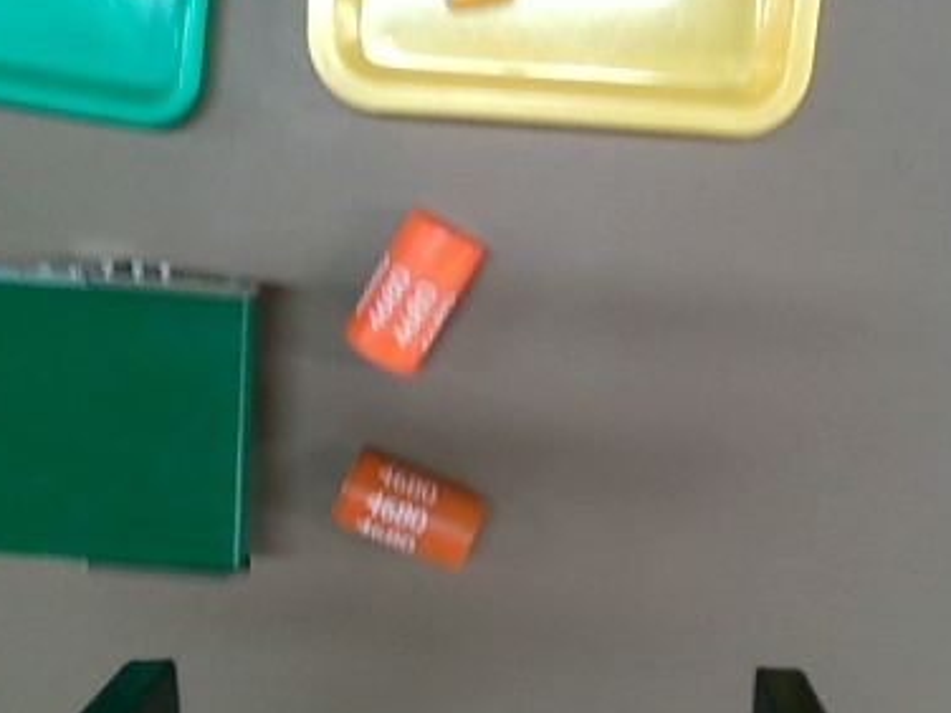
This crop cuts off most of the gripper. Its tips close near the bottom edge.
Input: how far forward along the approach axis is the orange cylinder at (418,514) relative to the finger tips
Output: 38.5cm
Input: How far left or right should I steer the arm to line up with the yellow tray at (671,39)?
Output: 8.6cm right
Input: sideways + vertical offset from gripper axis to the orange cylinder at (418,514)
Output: 5.5cm left and 8.7cm down
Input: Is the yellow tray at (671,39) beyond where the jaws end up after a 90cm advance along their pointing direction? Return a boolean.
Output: false
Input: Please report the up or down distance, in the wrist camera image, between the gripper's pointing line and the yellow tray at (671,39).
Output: 17.8cm up
